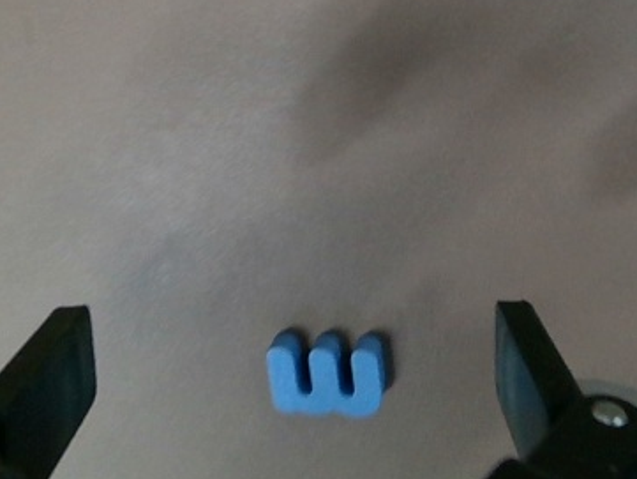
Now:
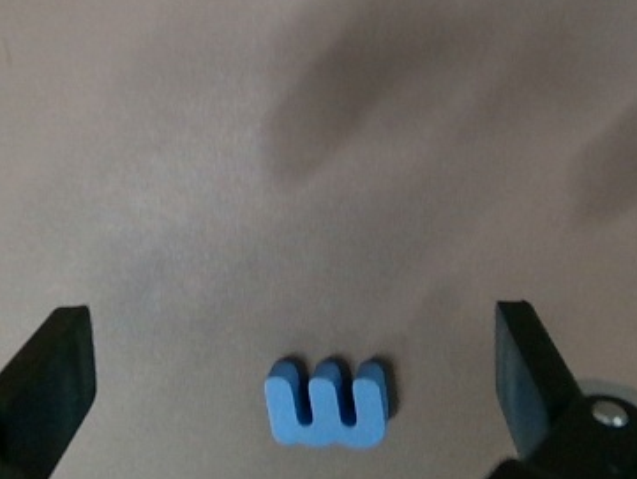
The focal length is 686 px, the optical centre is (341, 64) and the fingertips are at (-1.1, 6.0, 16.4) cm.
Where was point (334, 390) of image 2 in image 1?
[333, 361]
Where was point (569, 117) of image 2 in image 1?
[568, 107]
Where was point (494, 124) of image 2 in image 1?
[496, 112]
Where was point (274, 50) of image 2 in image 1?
[285, 34]
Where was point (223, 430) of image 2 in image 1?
[225, 399]
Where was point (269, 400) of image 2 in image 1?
[270, 370]
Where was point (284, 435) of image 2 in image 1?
[284, 404]
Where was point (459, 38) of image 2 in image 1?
[463, 28]
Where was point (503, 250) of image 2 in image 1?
[501, 231]
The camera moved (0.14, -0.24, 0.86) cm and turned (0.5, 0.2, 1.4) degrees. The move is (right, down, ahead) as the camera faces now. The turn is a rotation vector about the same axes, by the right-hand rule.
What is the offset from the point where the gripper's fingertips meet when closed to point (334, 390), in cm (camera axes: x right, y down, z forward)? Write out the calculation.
Match in image 1: (333, 361)
Lens distortion: small
With the camera's turn undone = (333, 361) rotated by (-0.5, -0.2, -1.4) degrees = (338, 368)
Parallax in y = 368 - 390 = -22 px
Pixels from centre = 368 - 64 = 304 px
Depth = (focal length × move down - pixels from centre × move ahead) / parallax = (686 × (-0.24) - 304 × 0.86) / (-22) = (-164.64 - 261.44) / (-22) = -426.08 / (-22) = 19.4 cm
Right of the camera = (x - centre x) × depth / focal length = (334 - 341) × 19.4 / 686 = -0.2 cm
Down from the camera = (y - centre y) × depth / focal length = (390 - 64) × 19.4 / 686 = 9.2 cm
Offset = (right, down, depth) - fingertips = (-0.2, 9.2, 19.4) - (-1.1, 6.0, 16.4) = (0.9, 3.2, 3.0) cm
Between the fingers? no
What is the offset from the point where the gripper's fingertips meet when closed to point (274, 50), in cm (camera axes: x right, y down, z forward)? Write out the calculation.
Match in image 1: (285, 34)
Lens distortion: small
With the camera's turn undone = (285, 34) rotated by (-0.5, -0.2, -1.4) degrees = (282, 41)
Parallax in y = 41 - 50 = -9 px, too small to triangulate
Depth ≈ 19.1 cm
Right of the camera = (x - centre x) × depth / focal length = (274 - 341) × 19.1 / 686 = -1.9 cm
Down from the camera = (y - centre y) × depth / focal length = (50 - 64) × 19.1 / 686 = -0.4 cm
Offset = (right, down, depth) - fingertips = (-1.9, -0.4, 19.1) - (-1.1, 6.0, 16.4) = (-0.8, -6.4, 2.7) cm
Between the fingers? no
